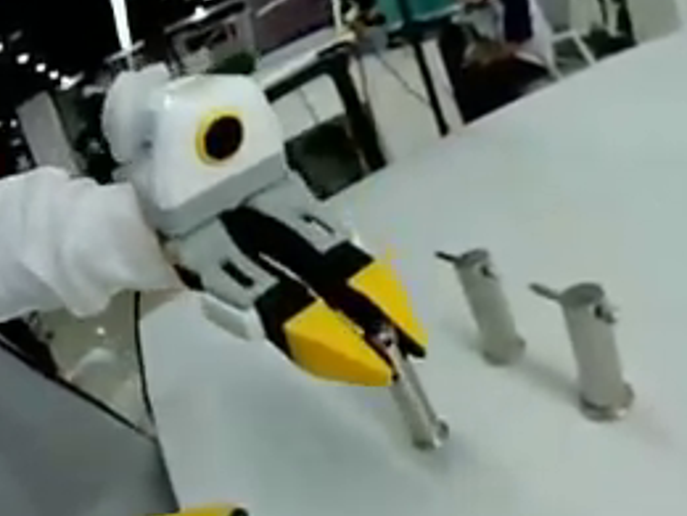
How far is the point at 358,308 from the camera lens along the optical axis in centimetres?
24.9

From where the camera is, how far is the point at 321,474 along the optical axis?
285mm

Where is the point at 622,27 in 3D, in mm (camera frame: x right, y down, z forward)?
(1718, -1534, 3073)

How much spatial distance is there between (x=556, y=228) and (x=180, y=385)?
0.332 meters

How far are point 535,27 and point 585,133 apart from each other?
2.021 m

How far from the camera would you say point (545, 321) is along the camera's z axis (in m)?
0.315

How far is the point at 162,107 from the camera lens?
0.816ft

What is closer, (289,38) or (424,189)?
(424,189)

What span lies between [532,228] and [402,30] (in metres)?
1.712

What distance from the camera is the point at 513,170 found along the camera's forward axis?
1.822 ft

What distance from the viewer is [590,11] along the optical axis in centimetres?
302.6

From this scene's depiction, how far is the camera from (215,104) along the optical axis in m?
0.253

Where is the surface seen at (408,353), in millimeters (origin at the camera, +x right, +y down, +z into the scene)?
(27, 40, 231)

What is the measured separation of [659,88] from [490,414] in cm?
58.1

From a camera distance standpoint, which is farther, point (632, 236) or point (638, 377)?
point (632, 236)

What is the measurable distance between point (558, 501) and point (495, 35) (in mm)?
2517

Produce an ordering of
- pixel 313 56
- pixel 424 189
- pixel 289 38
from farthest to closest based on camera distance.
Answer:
pixel 289 38
pixel 313 56
pixel 424 189

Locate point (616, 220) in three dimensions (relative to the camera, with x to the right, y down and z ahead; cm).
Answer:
(20.3, -2.9, 38.1)

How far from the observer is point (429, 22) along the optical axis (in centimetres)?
187.5

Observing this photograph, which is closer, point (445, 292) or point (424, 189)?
point (445, 292)

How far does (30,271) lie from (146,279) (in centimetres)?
9.6

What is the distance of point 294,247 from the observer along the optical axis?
0.917 ft

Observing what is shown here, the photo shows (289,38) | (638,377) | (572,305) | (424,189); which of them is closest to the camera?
(572,305)
